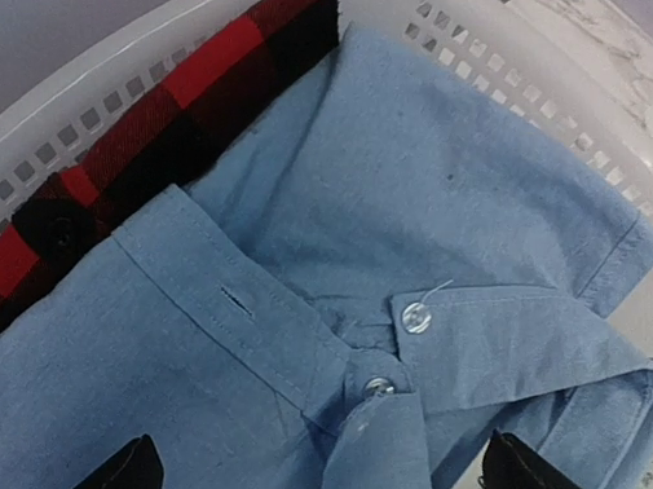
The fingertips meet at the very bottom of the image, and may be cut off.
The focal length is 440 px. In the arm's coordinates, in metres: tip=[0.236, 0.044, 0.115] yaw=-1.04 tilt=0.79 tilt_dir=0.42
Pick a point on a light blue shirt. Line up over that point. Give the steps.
Light blue shirt: at (228, 327)
Spot straight below the gripper: (305, 441)
Gap right in the picture ≈ -0.027 m
Gap up in the picture ≈ 0.040 m
Picture right, in the arm's axes = (cos(yaw), sin(yaw)) = (cos(-1.04), sin(-1.04)) = (0.506, -0.862)
Picture up, in the arm's axes = (-sin(yaw), cos(yaw)) = (0.862, 0.506)
Move = gap right × picture right + gap up × picture up = -0.027 × (0.506, -0.862) + 0.040 × (0.862, 0.506) = (0.021, 0.044) m
Goal = tip + move = (0.236, 0.044) + (0.021, 0.044) = (0.257, 0.088) m
Length of the move = √(0.021² + 0.044²) = 0.049 m
Lined up before moving (within 0.02 m)? 0.049 ≥ 0.02, so no
